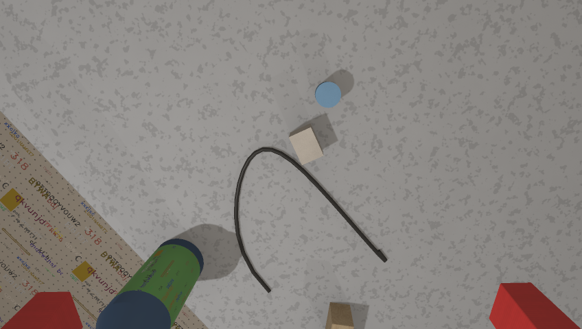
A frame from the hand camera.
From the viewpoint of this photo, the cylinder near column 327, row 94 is 334 millimetres away.
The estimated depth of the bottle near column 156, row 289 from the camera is 319 millimetres.
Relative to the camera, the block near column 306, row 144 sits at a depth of 344 millimetres.
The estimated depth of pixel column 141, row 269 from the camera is 352 millimetres.
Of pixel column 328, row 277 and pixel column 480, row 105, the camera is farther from pixel column 328, row 277.
